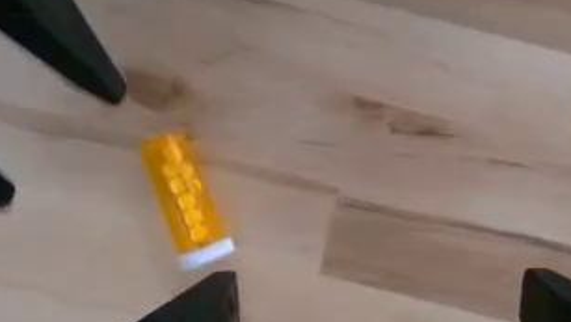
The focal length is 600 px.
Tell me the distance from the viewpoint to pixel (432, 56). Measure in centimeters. That's 28.4 cm.
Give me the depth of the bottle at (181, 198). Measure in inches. Its depth is about 11.3 in.
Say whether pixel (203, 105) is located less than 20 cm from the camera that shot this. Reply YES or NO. NO.
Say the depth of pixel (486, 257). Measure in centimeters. Estimated at 28.5 cm.
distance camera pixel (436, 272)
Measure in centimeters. 28.7 cm.
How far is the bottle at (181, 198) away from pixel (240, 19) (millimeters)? They're about 89 mm apart.
